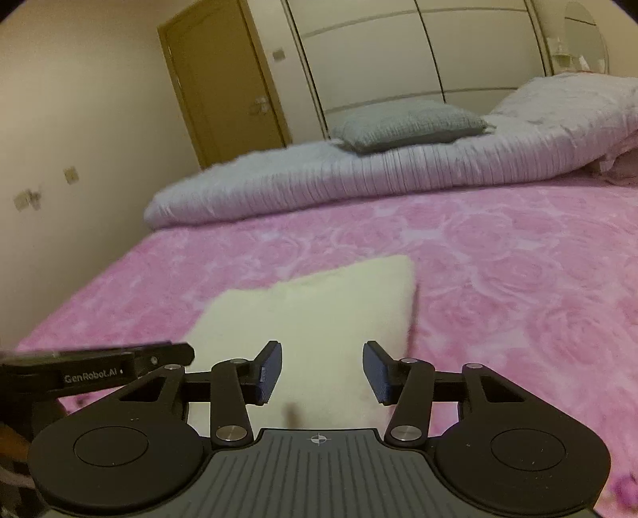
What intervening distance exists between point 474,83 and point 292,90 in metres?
1.301

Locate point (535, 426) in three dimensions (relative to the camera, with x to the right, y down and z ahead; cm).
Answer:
(5.2, 3.5, 5.1)

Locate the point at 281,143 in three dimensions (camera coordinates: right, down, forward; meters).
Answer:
(-0.278, -1.030, 2.096)

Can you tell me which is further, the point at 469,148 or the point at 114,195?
the point at 114,195

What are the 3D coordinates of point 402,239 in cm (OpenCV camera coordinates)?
(14.7, -6.9, 50.7)

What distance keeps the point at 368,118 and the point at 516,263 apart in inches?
24.31

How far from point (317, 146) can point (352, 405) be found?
1.069 m

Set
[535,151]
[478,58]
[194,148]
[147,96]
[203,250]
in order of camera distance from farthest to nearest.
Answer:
1. [194,148]
2. [147,96]
3. [478,58]
4. [203,250]
5. [535,151]

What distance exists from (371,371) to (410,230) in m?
0.453

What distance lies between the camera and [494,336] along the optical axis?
0.265 meters

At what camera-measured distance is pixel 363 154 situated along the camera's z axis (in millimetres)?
723

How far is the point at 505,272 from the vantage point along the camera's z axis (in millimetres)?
347

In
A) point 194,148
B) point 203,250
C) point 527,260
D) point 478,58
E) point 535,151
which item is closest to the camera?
point 527,260

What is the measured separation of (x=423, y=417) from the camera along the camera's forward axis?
65mm

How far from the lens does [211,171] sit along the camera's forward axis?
3.896ft

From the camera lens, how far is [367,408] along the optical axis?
7.06 inches

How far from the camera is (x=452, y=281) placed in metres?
0.367

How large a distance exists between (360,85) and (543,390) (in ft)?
6.937

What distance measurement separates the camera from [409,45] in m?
1.477

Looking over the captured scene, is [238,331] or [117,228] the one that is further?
[117,228]

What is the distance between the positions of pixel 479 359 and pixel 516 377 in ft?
0.144

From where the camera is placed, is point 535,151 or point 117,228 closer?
point 535,151

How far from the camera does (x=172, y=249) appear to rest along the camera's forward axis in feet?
2.771
